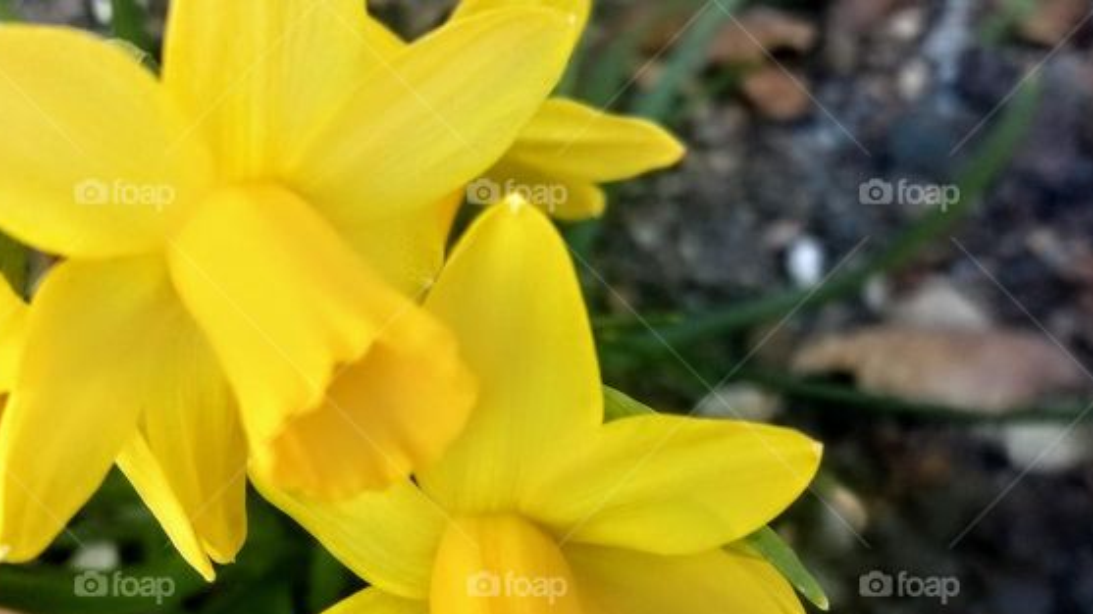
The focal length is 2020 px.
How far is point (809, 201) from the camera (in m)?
0.40
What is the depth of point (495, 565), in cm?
22.4
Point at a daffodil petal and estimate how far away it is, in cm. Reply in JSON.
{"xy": [50, 138], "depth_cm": 20.3}
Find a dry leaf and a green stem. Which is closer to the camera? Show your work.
Dry leaf: at (946, 363), depth ≈ 38.1 cm
Green stem: at (1048, 412), depth ≈ 33.9 cm
Depths: 33.9 < 38.1
Closer to the camera: green stem
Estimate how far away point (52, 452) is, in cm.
20.8
